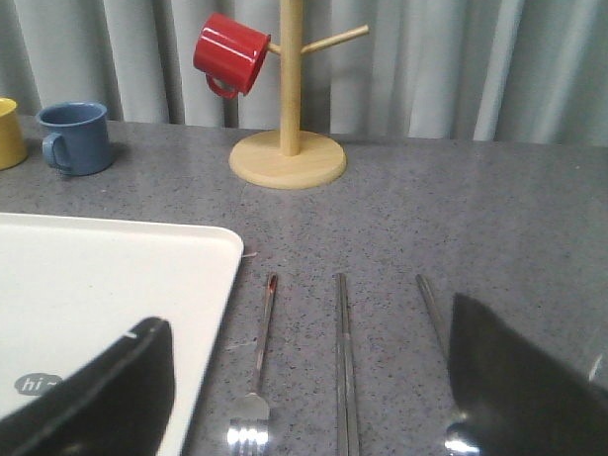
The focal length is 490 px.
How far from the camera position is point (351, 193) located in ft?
1.837

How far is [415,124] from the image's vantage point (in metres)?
0.687

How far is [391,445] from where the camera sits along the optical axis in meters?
0.307

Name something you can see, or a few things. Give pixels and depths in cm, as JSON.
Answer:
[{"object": "tray", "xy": [102, 277], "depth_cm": 42.6}, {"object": "table", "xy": [487, 228], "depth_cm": 50.7}, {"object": "fork", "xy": [256, 384], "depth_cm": 34.0}]

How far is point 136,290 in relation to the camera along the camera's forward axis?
1.356 ft

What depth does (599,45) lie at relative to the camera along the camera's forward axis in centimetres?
62.7

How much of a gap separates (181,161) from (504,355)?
0.567 m

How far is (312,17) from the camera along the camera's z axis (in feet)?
2.100

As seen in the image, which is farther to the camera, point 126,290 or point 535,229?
point 535,229

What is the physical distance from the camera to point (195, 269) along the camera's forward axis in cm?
43.7

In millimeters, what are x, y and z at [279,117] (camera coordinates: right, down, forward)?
(-36, -163, 712)

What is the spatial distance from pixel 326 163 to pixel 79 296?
314 millimetres

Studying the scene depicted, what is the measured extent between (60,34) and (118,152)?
21.5cm

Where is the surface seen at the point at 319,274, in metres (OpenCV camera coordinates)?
(0.014, 0.042, 0.439)

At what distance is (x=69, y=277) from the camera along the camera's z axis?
0.425m

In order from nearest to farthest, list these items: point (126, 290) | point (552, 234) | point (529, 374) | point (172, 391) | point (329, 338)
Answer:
point (529, 374) → point (172, 391) → point (329, 338) → point (126, 290) → point (552, 234)

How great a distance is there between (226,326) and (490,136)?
0.494 meters

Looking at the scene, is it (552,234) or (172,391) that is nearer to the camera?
(172,391)
